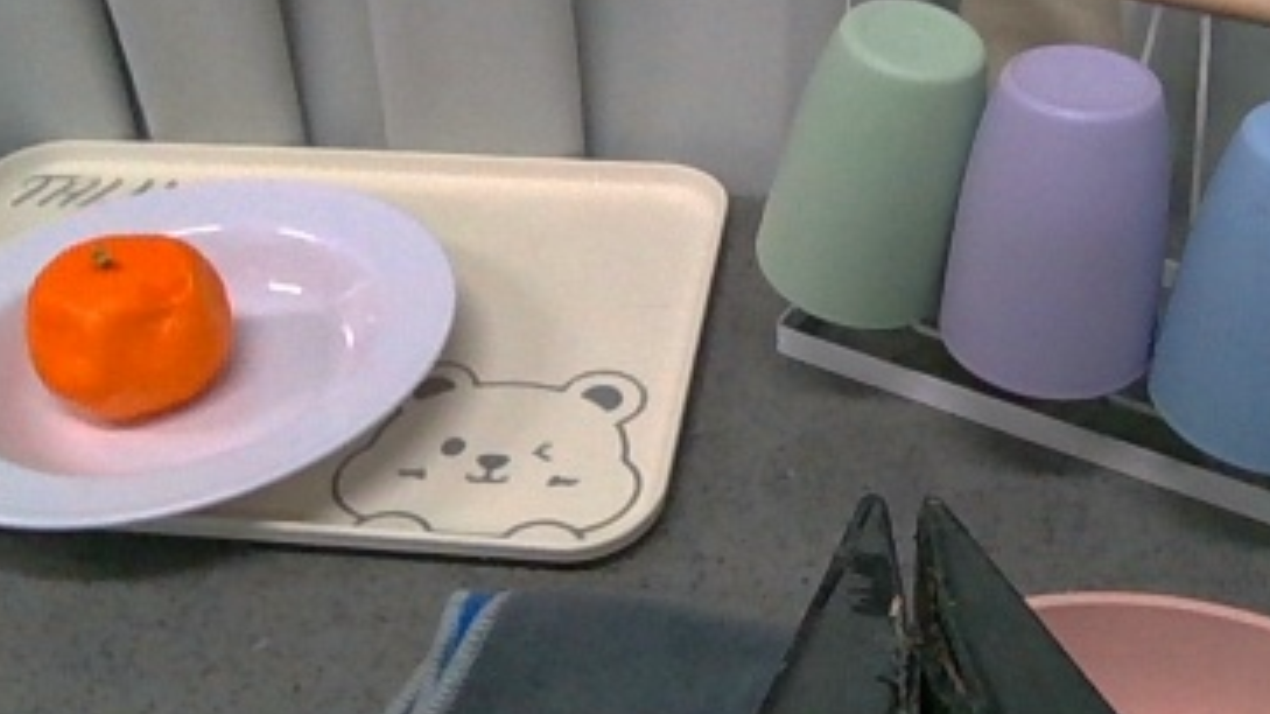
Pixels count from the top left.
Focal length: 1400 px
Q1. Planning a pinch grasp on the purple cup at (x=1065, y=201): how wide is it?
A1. 69 mm

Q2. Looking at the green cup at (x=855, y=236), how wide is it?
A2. 65 mm

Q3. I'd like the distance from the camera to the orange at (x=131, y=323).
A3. 525 mm

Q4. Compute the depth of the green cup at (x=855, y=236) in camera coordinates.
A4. 504 mm

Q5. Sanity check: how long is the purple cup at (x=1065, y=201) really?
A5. 122 mm

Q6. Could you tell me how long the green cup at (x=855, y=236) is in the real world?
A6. 121 mm

